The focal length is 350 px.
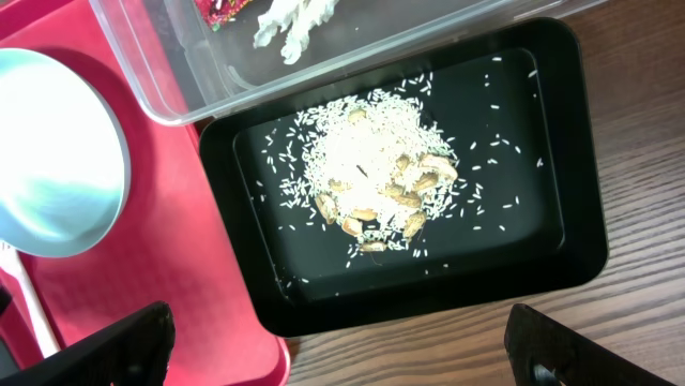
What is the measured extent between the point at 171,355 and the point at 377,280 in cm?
23.0

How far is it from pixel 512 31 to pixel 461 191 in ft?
0.387

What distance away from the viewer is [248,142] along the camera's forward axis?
29.4 centimetres

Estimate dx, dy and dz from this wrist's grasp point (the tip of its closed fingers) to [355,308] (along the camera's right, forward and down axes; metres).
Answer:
(0.015, 0.207, 0.066)

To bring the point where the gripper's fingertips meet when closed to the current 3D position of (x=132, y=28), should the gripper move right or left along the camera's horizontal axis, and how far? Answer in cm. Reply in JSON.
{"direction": "left", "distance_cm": 11.7}

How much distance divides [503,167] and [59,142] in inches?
15.30

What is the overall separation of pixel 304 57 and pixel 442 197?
155 millimetres

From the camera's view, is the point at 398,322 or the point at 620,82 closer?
the point at 620,82

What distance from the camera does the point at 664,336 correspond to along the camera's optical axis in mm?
282

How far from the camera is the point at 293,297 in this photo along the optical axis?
0.321m

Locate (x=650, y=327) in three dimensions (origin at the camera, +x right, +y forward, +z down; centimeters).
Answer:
(25.5, 28.2, 11.1)

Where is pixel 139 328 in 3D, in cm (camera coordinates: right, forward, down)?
(-4.6, 7.9, 3.1)

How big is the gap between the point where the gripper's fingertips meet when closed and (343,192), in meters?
0.197

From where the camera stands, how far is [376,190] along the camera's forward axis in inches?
11.17

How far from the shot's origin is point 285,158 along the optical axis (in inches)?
11.51

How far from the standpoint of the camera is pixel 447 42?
0.827 feet

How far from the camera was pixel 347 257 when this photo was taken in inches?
11.97

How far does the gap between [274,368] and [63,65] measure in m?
0.325

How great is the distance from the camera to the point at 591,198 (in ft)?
0.789

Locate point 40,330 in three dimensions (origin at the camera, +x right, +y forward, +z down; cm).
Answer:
(-31.8, 36.6, 14.7)

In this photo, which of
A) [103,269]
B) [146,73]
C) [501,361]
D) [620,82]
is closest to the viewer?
[146,73]

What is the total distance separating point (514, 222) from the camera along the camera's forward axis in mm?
278

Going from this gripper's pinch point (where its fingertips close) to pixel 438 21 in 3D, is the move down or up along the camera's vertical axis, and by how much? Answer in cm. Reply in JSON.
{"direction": "up", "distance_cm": 11.8}

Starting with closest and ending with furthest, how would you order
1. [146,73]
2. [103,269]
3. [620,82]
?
[146,73], [620,82], [103,269]

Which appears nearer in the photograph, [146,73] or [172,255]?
[146,73]

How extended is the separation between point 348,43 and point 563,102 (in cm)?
15.9
